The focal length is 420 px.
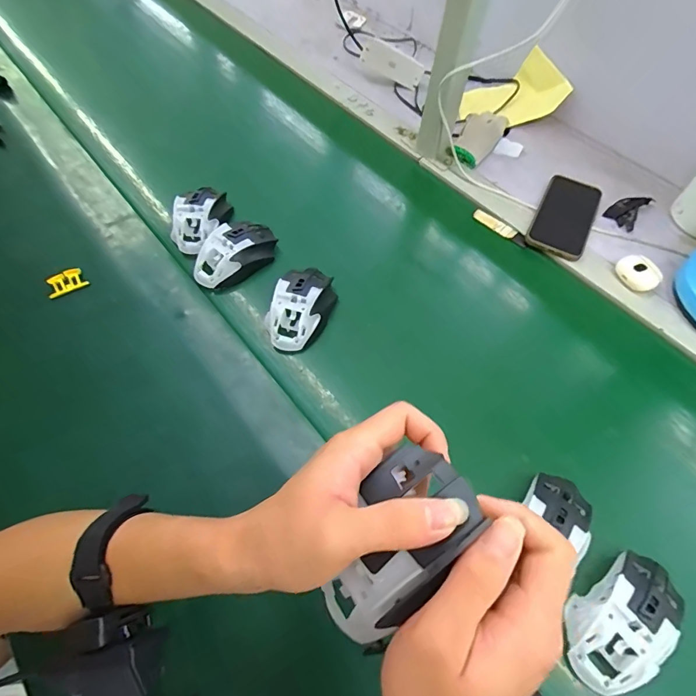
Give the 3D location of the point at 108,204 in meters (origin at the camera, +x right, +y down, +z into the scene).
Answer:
(-0.337, -0.201, 0.585)

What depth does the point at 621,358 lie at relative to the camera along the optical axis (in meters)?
0.732

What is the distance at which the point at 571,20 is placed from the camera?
59.3 cm

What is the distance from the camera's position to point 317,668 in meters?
0.332

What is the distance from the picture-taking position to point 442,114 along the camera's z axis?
61.2cm

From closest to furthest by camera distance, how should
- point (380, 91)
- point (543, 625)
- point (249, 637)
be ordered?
point (543, 625), point (249, 637), point (380, 91)

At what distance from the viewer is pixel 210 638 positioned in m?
0.336

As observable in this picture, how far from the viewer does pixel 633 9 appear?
560 millimetres

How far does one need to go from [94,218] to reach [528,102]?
2.412 ft

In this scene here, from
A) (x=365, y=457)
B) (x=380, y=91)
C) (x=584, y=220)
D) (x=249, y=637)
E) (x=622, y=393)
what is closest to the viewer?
(x=365, y=457)

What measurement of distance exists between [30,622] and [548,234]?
0.675 metres

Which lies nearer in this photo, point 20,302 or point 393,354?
point 20,302

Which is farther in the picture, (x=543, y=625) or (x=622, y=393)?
(x=622, y=393)

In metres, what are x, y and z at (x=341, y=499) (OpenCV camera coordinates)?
(-0.003, 0.075, 0.206)

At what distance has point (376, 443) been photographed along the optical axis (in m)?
0.225

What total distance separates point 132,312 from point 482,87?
73.1 cm

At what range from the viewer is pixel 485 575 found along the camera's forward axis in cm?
18.4

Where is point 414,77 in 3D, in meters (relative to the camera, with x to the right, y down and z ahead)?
(0.125, -0.507, 0.782)

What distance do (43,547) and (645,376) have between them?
827 millimetres

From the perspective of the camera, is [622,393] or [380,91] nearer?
[622,393]

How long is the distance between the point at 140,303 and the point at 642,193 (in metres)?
0.745

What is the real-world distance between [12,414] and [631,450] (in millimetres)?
953

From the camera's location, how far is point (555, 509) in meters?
0.367
